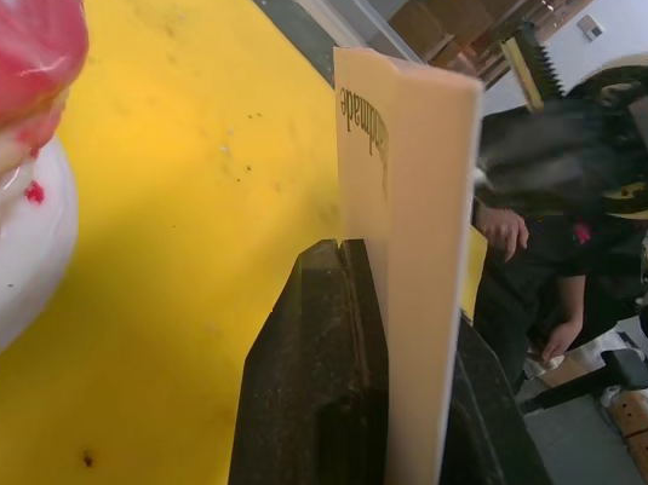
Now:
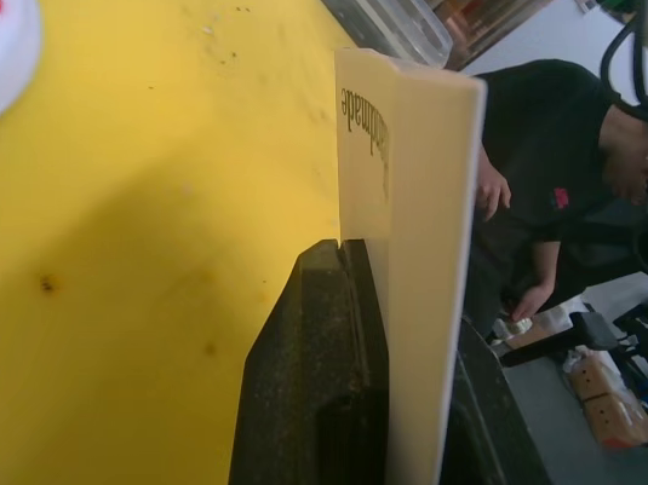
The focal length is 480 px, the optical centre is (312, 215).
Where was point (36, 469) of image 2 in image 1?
out of view
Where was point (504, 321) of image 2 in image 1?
[534, 360]
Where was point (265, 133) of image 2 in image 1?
[281, 247]
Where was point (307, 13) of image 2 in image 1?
[316, 103]
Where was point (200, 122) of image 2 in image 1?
[220, 252]
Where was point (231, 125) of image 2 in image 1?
[249, 247]
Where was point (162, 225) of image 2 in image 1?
[190, 375]
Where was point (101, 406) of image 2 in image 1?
out of view
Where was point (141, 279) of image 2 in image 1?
[172, 438]
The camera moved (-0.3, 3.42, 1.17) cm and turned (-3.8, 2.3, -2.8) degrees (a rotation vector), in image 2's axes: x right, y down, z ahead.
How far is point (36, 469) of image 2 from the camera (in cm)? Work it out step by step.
Match in image 1: out of view, so can't triangulate
Depth by eye ~ 8.5 cm
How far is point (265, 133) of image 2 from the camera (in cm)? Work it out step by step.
Match in image 1: (281, 247)
Lens distortion: small
With the camera's turn undone = (281, 247) rotated by (3.8, -2.3, 2.8) degrees = (261, 213)
Disparity in y = 213 - 133 = 80 px
Pixels from centre = 213 - 215 = -2 px
Depth = (focal length * move down - pixels from centre * move ahead) / disparity = (480 * 3.42 - (-2) * 1.17) / 80 = (1641.6 - (-2.34)) / 80 = 1643.94 / 80 = 20.5 cm
